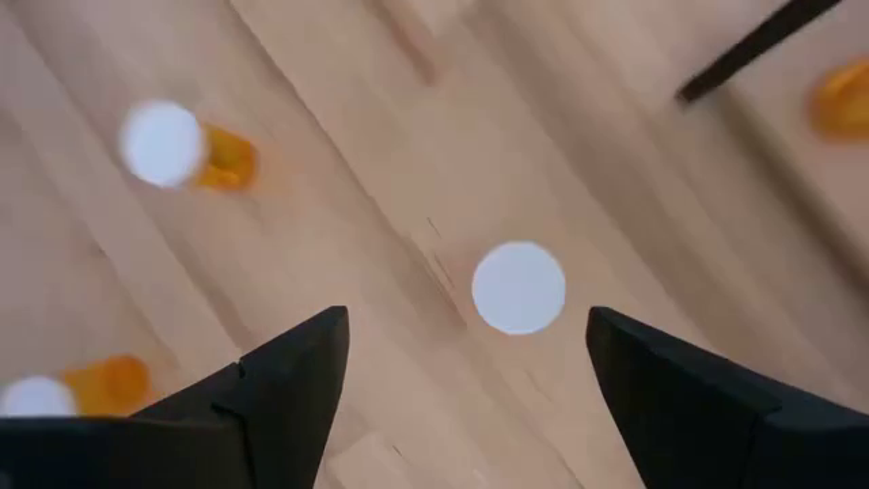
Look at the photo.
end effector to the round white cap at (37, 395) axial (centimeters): 11.0
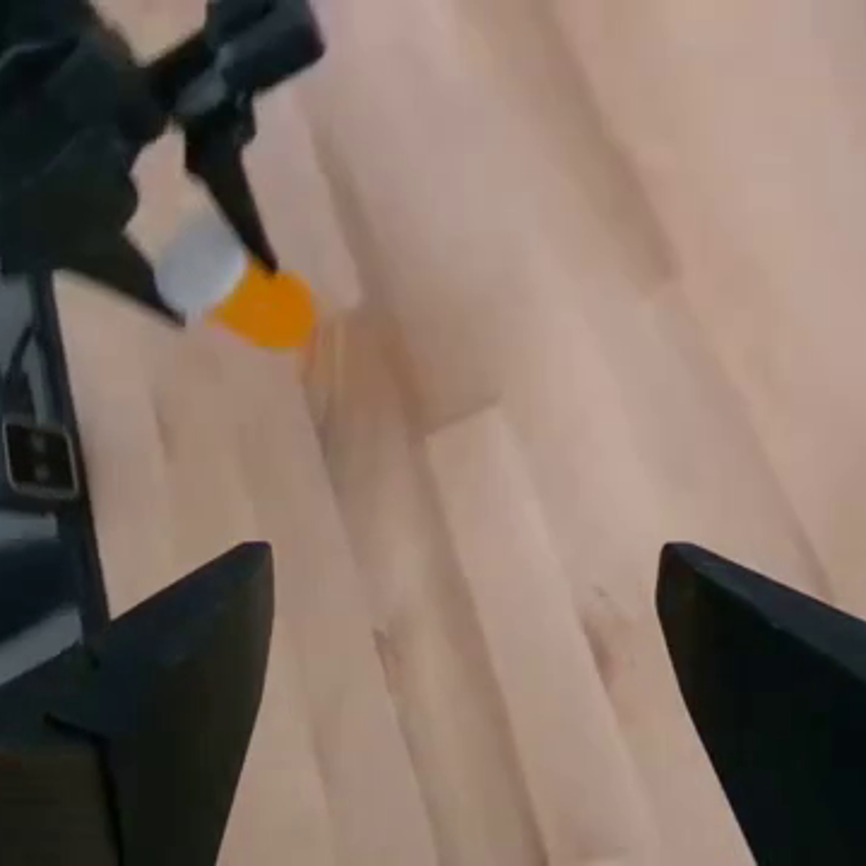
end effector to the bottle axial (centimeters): 22.9
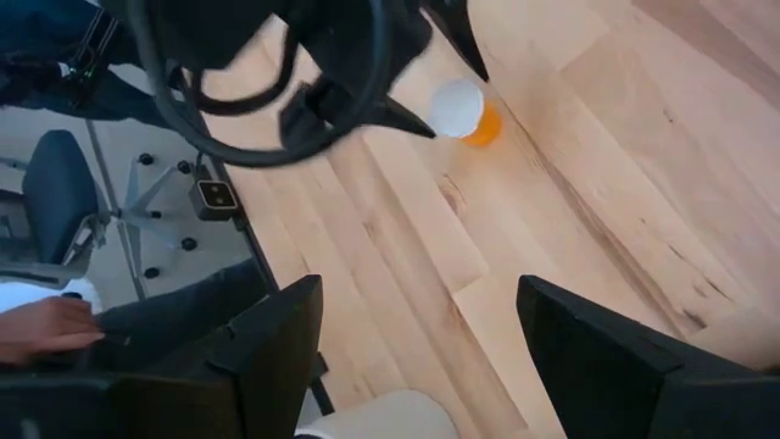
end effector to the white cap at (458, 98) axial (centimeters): 21.3
